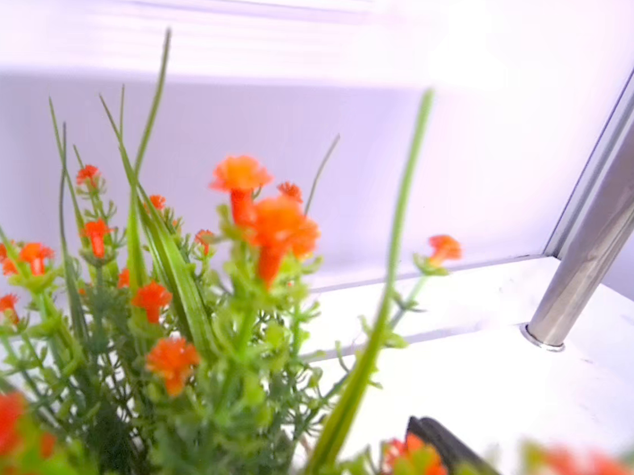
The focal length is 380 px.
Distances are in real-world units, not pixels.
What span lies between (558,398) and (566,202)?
37.7 centimetres

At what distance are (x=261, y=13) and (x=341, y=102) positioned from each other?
124 millimetres

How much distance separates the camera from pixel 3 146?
0.267 meters

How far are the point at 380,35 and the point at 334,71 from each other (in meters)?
0.057

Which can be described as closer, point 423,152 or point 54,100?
point 54,100

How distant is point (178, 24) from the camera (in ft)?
0.984

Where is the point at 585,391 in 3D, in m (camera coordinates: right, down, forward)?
(0.245, 0.136, 0.444)

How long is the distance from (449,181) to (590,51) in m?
0.225

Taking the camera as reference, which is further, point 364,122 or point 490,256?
point 490,256

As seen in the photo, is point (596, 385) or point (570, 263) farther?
point (596, 385)

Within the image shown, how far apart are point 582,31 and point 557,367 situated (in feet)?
1.232

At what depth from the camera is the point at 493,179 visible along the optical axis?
1.946ft

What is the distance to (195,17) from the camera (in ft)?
1.001

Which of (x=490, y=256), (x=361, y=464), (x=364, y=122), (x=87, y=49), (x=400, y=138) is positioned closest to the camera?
(x=361, y=464)

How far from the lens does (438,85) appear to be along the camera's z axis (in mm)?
473

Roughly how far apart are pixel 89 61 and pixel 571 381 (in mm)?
527

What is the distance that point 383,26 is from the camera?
0.404m

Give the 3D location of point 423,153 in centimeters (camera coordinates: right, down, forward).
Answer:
(12.1, -9.7, 50.8)

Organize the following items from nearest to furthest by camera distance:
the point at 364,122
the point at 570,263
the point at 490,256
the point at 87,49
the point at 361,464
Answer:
the point at 361,464
the point at 87,49
the point at 570,263
the point at 364,122
the point at 490,256

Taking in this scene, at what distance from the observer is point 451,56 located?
0.463 metres

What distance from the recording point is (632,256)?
705mm

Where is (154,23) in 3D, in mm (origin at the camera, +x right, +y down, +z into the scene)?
(-134, -167, 290)

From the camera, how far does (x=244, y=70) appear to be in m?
0.347
